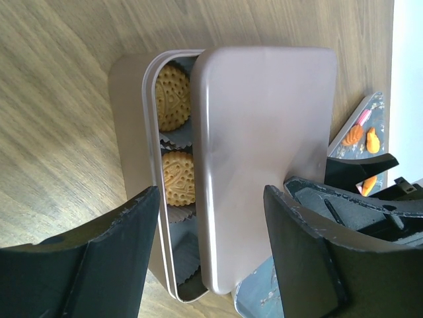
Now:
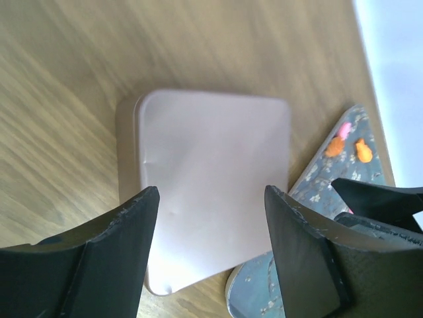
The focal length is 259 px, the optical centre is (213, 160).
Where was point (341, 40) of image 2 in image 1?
[375, 16]
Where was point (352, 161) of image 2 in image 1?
[361, 151]
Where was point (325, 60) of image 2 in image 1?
[357, 37]
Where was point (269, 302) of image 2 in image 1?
[270, 293]
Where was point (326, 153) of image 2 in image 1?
[343, 141]
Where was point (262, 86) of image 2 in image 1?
hidden
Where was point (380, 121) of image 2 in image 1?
[389, 111]
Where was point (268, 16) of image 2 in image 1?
out of view
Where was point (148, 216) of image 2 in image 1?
on the gripper
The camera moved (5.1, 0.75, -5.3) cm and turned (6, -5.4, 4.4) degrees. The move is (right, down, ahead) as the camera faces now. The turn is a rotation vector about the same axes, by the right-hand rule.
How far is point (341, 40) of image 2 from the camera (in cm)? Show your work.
Match in image 1: (375, 16)
Lens distortion: small
With the camera's turn undone = (375, 16) rotated by (-6, 5.4, -4.4) degrees = (390, 29)
Shift in x = 390 − 341 = 49 px
Pixels from centre = 390 − 213 = 177 px
Depth = (focal length × move right − pixels from centre × move ahead) / shift = (259 × 5.1 − 177 × (-5.3)) / 49 = (1320.9 − (-938.1)) / 49 = 2259 / 49 = 46.1 cm
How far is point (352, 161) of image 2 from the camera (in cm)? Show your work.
Match in image 1: (361, 151)
Lens distortion: small
With the camera's turn undone = (361, 151) rotated by (-6, 5.4, -4.4) degrees = (395, 165)
Shift in x = 395 − 352 = 43 px
Pixels from centre = 395 − 213 = 182 px
Depth = (focal length × move right − pixels from centre × move ahead) / shift = (259 × 5.1 − 182 × (-5.3)) / 43 = (1320.9 − (-964.6)) / 43 = 2285.5 / 43 = 53.2 cm
